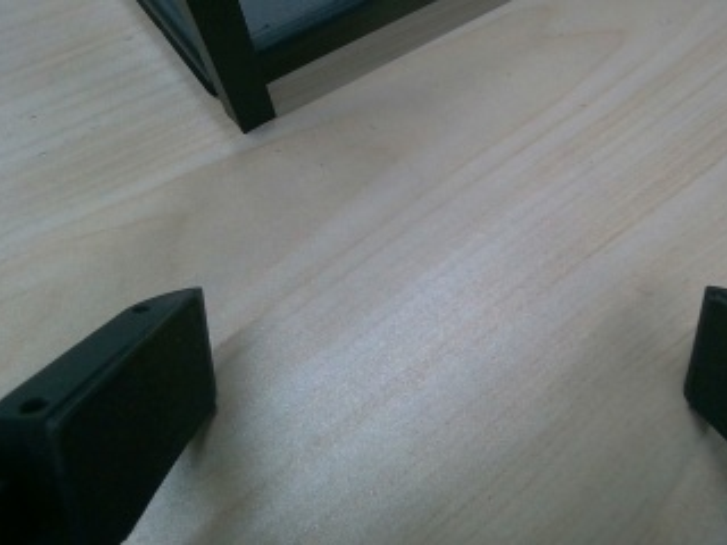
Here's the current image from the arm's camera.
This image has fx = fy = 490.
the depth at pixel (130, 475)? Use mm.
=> I'd say 69 mm.
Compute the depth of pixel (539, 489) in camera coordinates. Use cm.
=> 10.9 cm or so.
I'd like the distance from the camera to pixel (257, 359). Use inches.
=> Roughly 5.0 in.
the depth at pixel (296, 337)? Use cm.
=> 13.0 cm.
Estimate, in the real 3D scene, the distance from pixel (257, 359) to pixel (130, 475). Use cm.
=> approx 5.9 cm
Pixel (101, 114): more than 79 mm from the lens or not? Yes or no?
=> Yes.
